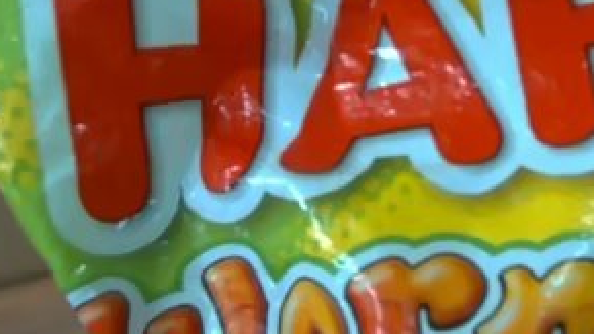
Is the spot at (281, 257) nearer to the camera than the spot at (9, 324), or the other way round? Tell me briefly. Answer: Should be the spot at (281, 257).
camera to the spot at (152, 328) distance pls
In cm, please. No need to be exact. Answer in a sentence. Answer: I'd estimate 7 cm.
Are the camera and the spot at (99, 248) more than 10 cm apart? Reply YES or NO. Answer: NO
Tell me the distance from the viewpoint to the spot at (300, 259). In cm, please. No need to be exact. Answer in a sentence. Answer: The camera is 7 cm from the spot at (300, 259).
